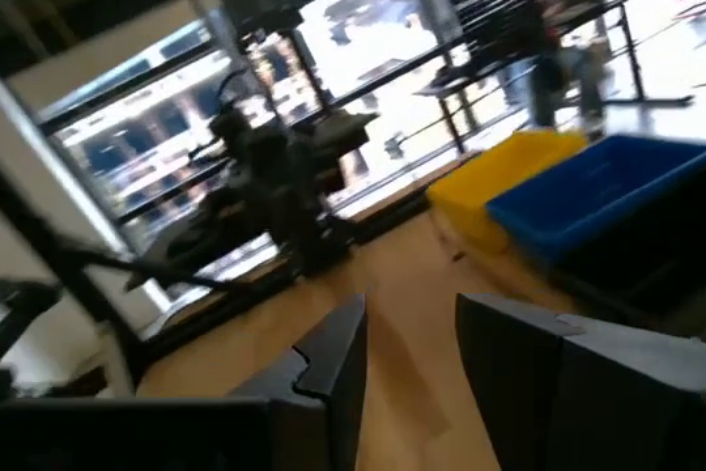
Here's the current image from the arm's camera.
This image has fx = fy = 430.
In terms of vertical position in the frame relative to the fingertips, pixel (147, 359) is further down.
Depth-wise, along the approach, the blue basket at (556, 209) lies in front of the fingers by 30.6 cm.
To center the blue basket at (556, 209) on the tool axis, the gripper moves 16.8 cm right and 6.6 cm down.
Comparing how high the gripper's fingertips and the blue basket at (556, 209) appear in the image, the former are lower.
